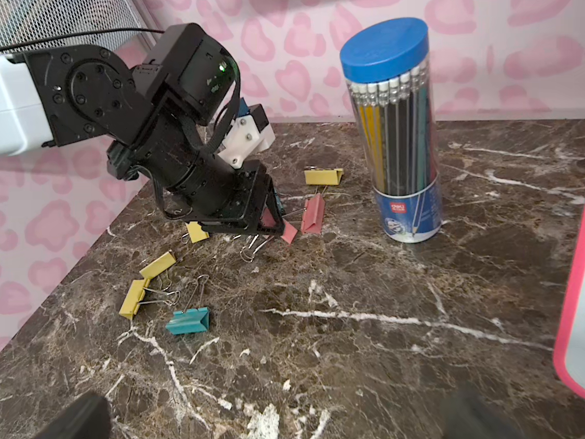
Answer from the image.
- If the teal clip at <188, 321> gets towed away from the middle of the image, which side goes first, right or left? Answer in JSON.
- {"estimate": "left"}
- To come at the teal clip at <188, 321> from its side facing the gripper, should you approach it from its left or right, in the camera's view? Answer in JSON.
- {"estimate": "right"}
